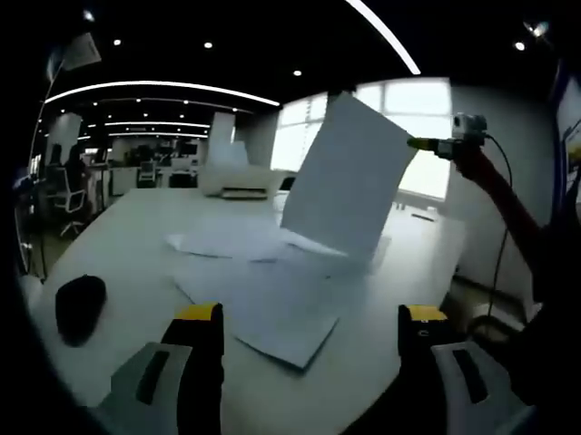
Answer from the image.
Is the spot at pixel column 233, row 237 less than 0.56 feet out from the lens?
no

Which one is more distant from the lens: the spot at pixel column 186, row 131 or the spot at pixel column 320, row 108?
the spot at pixel column 186, row 131

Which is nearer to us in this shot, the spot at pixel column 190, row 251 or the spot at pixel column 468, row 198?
the spot at pixel column 190, row 251

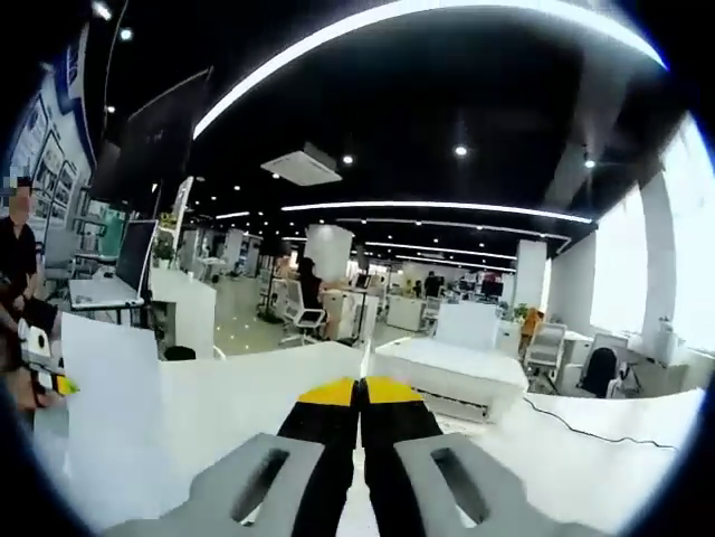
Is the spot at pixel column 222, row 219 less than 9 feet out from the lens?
no

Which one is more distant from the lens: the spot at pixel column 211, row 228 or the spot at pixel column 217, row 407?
the spot at pixel column 211, row 228

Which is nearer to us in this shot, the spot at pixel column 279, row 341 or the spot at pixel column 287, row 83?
the spot at pixel column 287, row 83

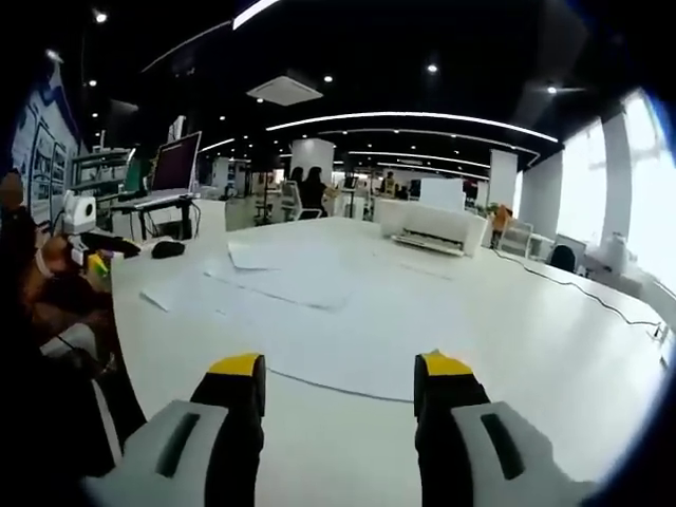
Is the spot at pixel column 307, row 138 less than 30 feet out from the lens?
yes

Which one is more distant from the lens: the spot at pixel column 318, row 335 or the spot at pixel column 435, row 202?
the spot at pixel column 435, row 202

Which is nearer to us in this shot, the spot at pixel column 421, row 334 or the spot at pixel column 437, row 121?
the spot at pixel column 421, row 334

